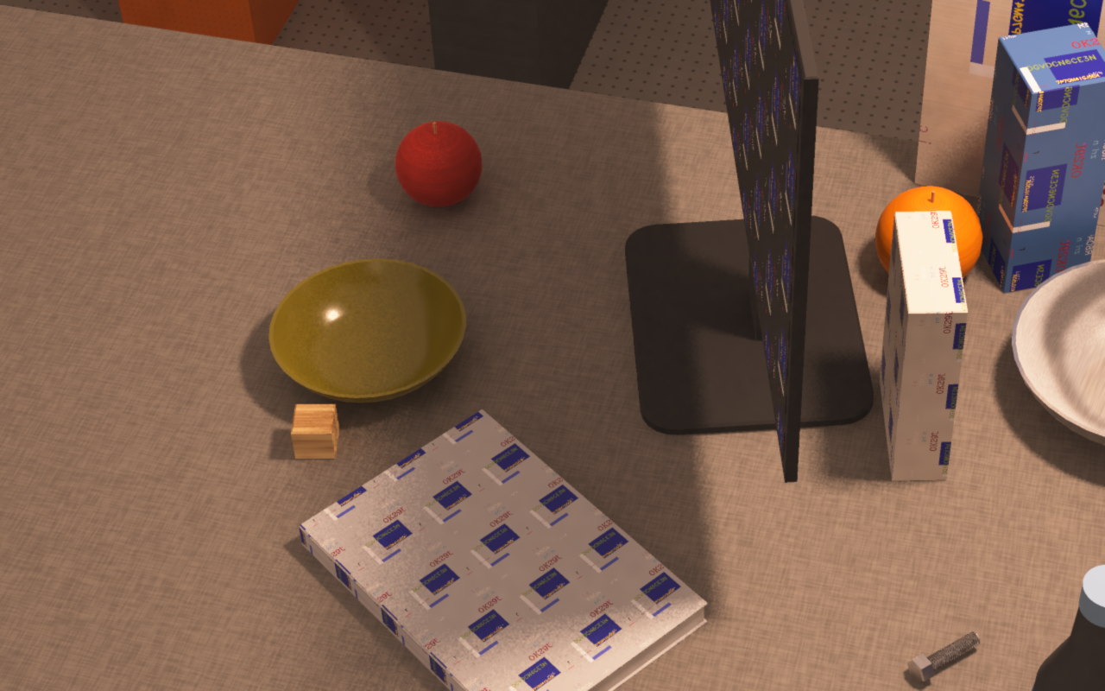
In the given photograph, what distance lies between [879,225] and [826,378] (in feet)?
0.45

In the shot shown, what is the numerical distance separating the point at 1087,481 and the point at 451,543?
0.45 metres

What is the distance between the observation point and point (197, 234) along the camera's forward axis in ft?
5.79

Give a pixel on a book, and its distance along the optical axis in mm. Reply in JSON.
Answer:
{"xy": [501, 569], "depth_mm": 1481}

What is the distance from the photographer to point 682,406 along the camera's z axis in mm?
1594

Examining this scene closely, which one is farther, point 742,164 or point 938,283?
point 742,164

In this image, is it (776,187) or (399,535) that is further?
(399,535)

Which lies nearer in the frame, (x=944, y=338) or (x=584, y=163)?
(x=944, y=338)

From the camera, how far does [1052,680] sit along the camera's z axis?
123.5cm

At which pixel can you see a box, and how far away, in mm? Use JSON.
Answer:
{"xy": [922, 345], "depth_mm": 1451}

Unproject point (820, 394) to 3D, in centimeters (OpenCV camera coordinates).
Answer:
(19.5, 3.5, 159.6)

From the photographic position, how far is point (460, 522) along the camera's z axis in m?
1.51

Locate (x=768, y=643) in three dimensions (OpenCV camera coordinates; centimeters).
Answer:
(14.3, 19.7, 145.3)

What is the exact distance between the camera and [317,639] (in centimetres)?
147.2

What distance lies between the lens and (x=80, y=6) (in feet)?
10.41

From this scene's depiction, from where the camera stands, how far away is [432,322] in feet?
5.46

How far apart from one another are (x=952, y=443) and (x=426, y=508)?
0.38 metres

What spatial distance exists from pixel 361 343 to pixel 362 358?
17 millimetres

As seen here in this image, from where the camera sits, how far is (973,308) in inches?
65.58
